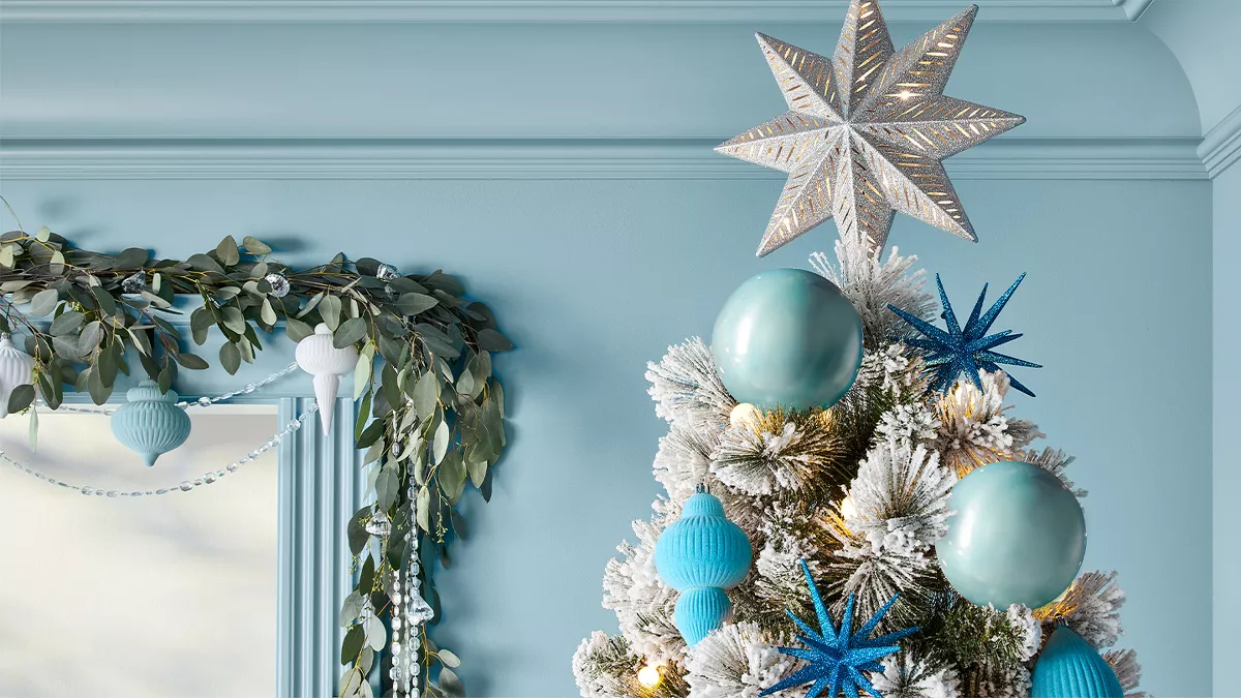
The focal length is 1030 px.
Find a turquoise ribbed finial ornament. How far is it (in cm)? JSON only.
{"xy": [701, 564], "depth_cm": 80.3}
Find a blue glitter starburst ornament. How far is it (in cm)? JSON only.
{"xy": [966, 341], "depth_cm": 87.3}
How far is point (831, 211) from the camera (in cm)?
100.8
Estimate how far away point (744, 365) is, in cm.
79.7
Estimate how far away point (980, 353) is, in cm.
87.5
